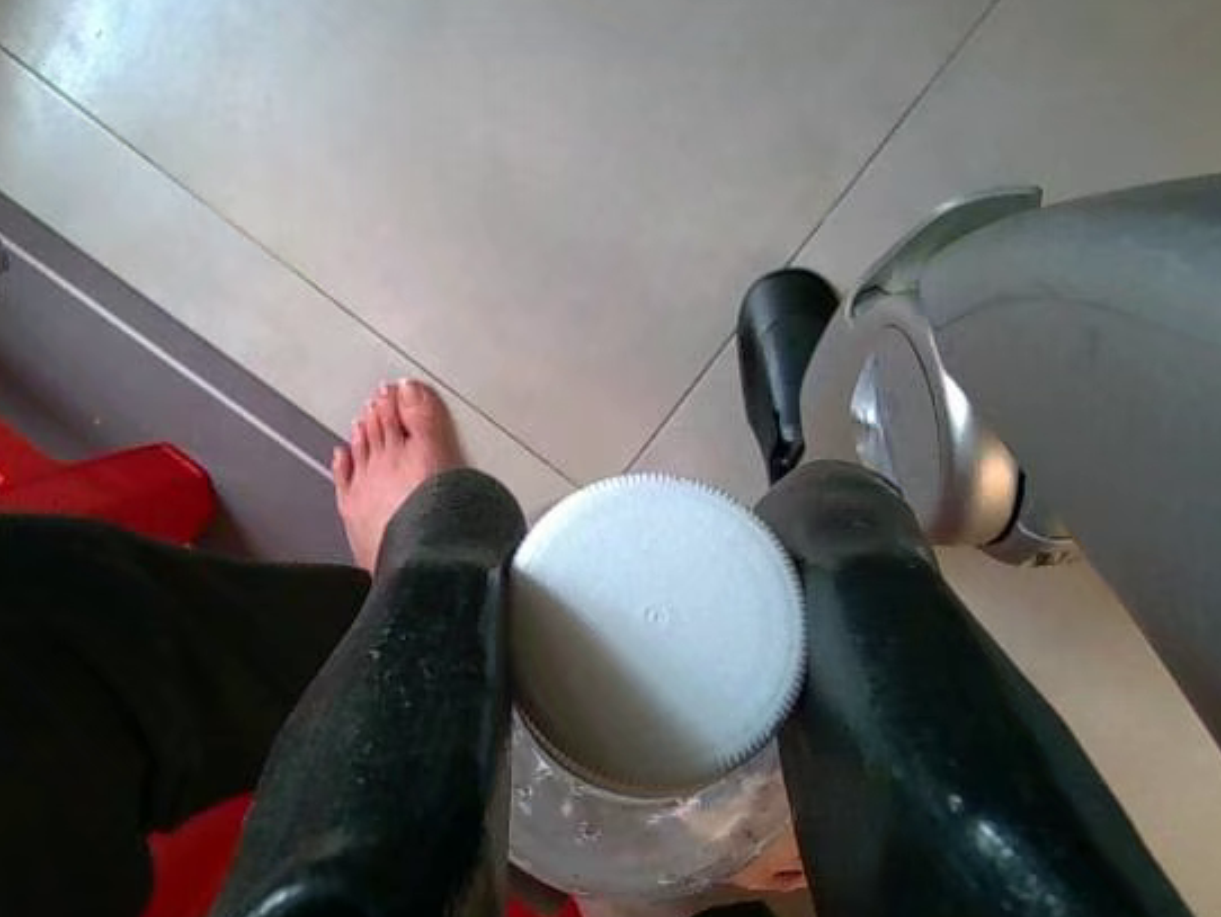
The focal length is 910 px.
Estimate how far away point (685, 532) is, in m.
0.079
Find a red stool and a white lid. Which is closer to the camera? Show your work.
Red stool: pixel (149, 492), depth ≈ 64.6 cm
White lid: pixel (654, 595), depth ≈ 7.7 cm
Compare the depths: 7.7 < 64.6
Answer: white lid
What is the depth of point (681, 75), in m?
0.579
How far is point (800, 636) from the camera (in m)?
0.075
